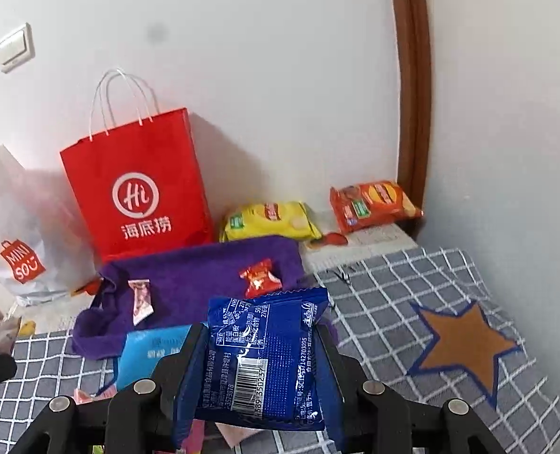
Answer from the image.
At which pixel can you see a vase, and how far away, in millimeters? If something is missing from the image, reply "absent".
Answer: absent
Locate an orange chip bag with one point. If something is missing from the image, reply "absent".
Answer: column 372, row 203
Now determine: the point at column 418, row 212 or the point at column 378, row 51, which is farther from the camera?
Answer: the point at column 418, row 212
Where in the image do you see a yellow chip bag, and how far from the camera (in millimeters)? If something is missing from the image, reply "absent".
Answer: column 268, row 220, 561 millimetres
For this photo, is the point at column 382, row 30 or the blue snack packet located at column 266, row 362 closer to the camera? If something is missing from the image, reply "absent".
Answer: the blue snack packet located at column 266, row 362
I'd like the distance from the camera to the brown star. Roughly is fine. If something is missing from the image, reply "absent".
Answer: 308 millimetres
